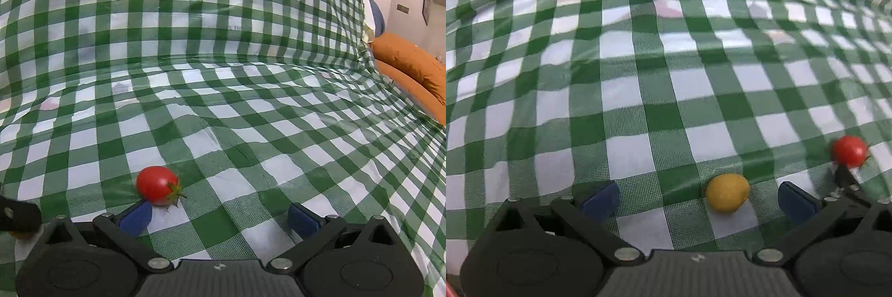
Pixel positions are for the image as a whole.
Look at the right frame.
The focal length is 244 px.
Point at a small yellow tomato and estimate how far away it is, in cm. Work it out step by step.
Location: (727, 192)
Opposite edges: (711, 207), (743, 176)
Size in pixels = sqrt((743 - 711)^2 + (207 - 176)^2) = 45 px
Actual size ≈ 3.0 cm
Depth = focal length * actual size / size in pixels = 244 * 3.0 / 45 = 16.3 cm
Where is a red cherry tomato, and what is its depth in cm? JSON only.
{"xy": [849, 150], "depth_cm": 18.4}
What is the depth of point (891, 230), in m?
0.065
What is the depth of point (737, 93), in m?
0.215
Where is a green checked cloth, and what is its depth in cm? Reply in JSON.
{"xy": [674, 70], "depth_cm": 21.6}
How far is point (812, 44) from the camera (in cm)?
27.4
